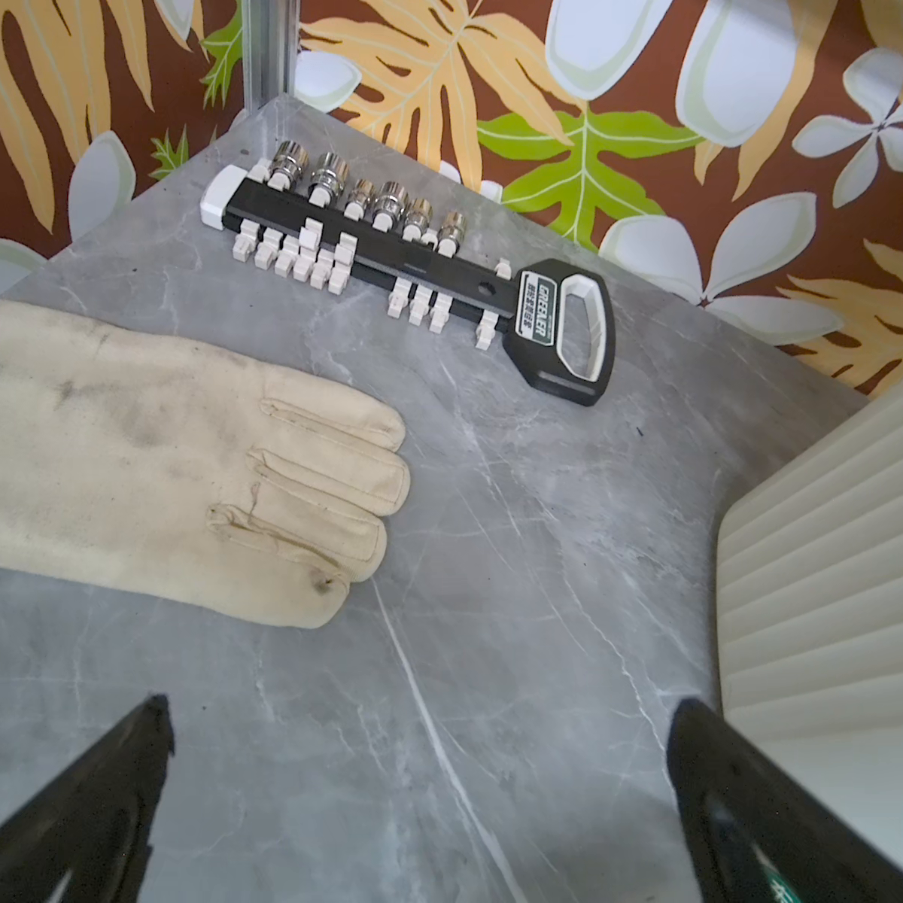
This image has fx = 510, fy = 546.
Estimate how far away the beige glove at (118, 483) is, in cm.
25.9
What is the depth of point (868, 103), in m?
0.362
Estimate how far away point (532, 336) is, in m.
0.373
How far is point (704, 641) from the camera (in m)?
0.299
